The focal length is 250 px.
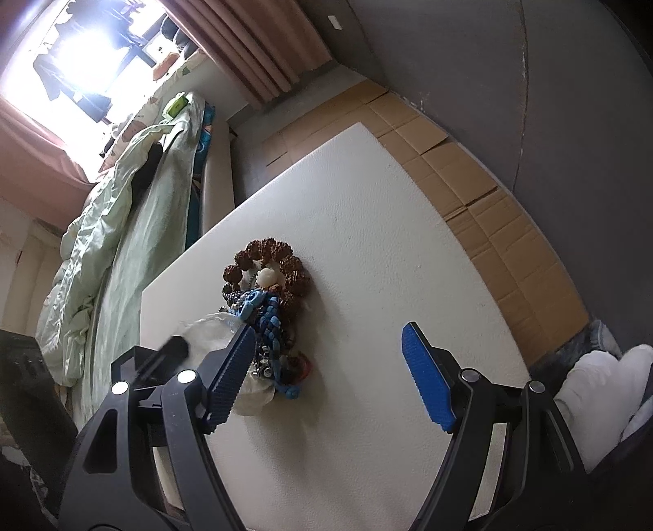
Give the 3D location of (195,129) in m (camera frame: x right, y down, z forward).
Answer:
(-0.579, -0.581, 0.882)

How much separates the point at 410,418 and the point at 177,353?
15.9 centimetres

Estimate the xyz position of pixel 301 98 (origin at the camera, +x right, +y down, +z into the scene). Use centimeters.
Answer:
(-15.5, -97.6, 126.6)

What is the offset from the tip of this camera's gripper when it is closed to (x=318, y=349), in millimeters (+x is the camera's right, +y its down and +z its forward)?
(-8, 29, 50)

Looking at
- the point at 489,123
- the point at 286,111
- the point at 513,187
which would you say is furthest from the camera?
the point at 286,111

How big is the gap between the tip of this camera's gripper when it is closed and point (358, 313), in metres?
0.051

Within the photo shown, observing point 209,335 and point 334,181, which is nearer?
point 209,335

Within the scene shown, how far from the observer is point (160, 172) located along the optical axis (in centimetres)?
62.3

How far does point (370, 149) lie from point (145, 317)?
1.354 feet

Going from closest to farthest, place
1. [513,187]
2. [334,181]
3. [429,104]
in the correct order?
1. [334,181]
2. [513,187]
3. [429,104]

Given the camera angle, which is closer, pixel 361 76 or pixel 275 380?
pixel 275 380

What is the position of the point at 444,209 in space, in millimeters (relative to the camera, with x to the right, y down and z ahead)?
(327, -146, 639)

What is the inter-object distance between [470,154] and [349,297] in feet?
2.424

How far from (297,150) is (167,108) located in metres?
0.731

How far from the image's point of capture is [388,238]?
185 millimetres

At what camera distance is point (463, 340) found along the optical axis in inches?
5.20

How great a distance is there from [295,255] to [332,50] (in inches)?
64.15

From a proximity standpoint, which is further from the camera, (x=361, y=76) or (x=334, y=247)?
(x=361, y=76)

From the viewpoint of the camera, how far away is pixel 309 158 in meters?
0.266

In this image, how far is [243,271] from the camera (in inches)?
9.44

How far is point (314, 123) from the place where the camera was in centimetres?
108.1

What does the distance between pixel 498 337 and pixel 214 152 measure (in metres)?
1.174

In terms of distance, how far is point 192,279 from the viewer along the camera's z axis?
293 millimetres

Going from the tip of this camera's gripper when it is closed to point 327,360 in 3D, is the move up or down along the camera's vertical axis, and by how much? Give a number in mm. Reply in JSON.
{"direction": "down", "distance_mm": 35}

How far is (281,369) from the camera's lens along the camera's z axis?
0.548ft

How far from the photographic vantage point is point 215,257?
28.4cm

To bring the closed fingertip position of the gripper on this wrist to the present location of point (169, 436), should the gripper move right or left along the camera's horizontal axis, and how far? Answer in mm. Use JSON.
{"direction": "left", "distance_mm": 41}
